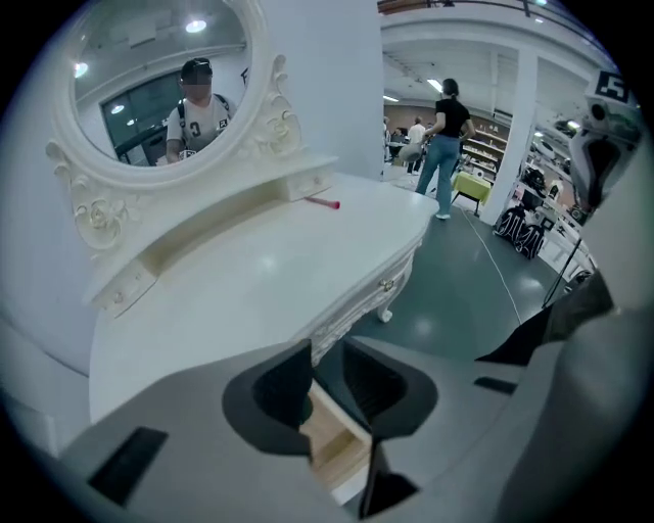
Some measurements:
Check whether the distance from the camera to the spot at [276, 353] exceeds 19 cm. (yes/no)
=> No
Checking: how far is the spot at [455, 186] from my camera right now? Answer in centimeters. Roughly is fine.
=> 207 cm
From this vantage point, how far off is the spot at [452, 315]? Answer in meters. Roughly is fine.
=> 0.84 m
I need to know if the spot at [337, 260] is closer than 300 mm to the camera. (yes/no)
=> Yes
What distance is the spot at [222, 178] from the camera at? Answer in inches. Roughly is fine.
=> 13 in
